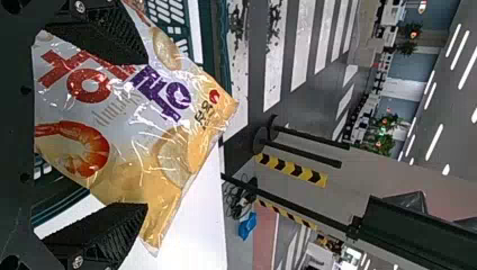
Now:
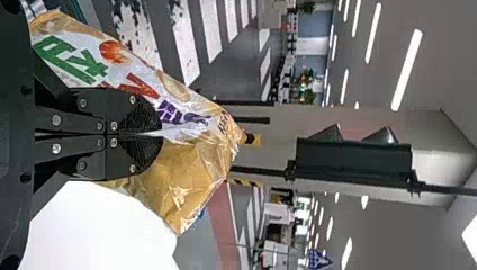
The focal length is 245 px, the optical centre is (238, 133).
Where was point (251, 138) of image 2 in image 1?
[316, 178]
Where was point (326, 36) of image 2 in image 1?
[423, 81]
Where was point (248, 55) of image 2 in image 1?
[329, 89]
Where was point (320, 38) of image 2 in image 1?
[414, 82]
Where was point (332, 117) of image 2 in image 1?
[414, 179]
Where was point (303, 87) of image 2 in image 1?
[382, 131]
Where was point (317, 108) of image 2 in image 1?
[397, 162]
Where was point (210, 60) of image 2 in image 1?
[292, 89]
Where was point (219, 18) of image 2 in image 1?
[311, 50]
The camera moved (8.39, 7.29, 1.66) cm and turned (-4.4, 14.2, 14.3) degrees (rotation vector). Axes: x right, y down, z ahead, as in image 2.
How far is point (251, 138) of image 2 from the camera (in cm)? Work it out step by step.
Same point in image 1: (316, 178)
Lens distortion: small
Without the rotation = (316, 178) rotated by (4.4, -14.2, -14.3) degrees = (259, 145)
Parallax in x = 259 - 251 = 8 px, too small to triangulate
Depth ≈ 256.5 cm
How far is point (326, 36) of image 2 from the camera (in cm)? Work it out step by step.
Same point in image 1: (423, 81)
Lens distortion: small
Without the rotation = (423, 81) rotated by (4.4, -14.2, -14.3) degrees = (327, 37)
Parallax in x = 327 - 326 = 1 px, too small to triangulate
Depth ≈ 1322.2 cm
